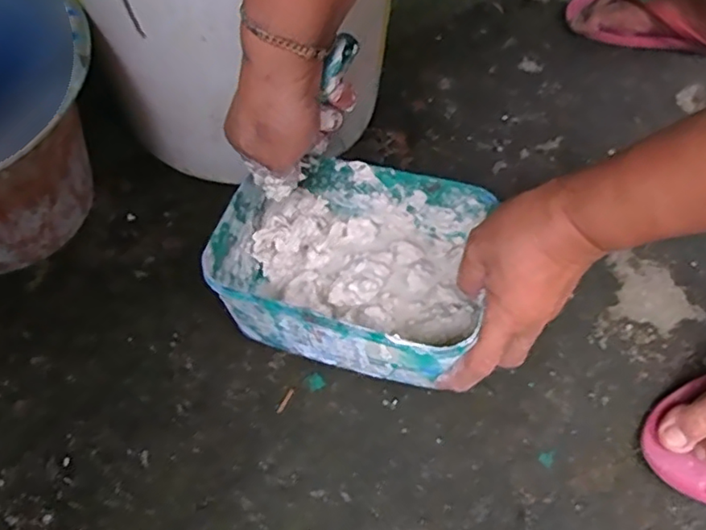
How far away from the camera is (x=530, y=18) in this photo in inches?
28.68

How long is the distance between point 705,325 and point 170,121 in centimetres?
47.8

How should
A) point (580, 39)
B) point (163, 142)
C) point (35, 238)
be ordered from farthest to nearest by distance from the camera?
point (580, 39)
point (163, 142)
point (35, 238)

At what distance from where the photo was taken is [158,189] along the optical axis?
0.582 meters

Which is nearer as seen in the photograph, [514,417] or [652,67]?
[514,417]

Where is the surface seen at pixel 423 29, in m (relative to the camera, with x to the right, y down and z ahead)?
(0.085, -0.284, 0.710)

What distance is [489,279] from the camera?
0.368 m

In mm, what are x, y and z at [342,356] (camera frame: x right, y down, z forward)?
(-7, 65, 417)

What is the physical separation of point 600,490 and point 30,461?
39.4 centimetres

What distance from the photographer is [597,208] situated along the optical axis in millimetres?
318

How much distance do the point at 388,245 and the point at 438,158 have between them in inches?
6.04

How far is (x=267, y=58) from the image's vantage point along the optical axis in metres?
0.323

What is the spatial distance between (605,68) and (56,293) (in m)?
0.617

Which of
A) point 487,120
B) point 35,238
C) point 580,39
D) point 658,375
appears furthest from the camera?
point 580,39

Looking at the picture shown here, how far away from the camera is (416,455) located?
410mm

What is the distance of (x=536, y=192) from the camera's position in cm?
35.1

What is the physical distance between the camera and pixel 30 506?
0.402 meters

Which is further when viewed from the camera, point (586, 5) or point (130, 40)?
point (586, 5)

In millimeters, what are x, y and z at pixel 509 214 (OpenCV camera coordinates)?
(96, -31, 359)

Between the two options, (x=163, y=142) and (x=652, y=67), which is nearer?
(x=163, y=142)

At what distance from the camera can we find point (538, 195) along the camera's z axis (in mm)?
350

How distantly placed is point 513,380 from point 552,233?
14.0cm

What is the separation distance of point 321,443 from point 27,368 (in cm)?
24.7
